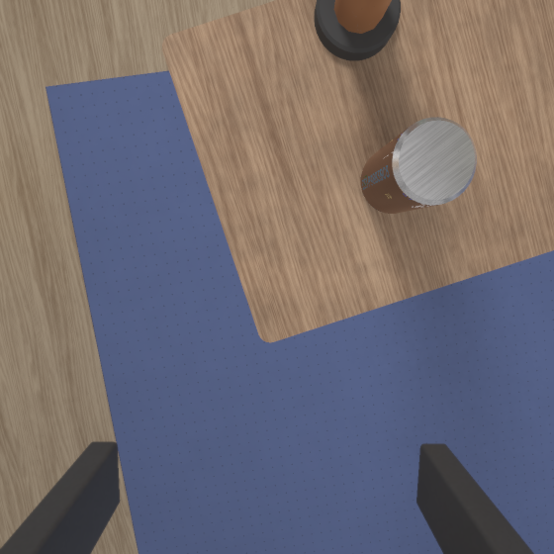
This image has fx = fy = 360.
Along the viewing direction, how far away is the can at column 420, row 167? 12.0 inches
Which is nearer to us in this shot, point column 407, row 186 or point column 59, row 194? point column 407, row 186
Compare point column 90, row 418 with point column 521, row 404: which one is closer to the camera? point column 521, row 404
Tell me how far into the scene point column 182, row 235 sits, measured from the camera. 16.2 inches
Where along the depth axis is point column 181, row 476, counting from the camera? 17.4 inches
distance from the can at column 420, row 167 to point column 182, row 235? 10.2 inches
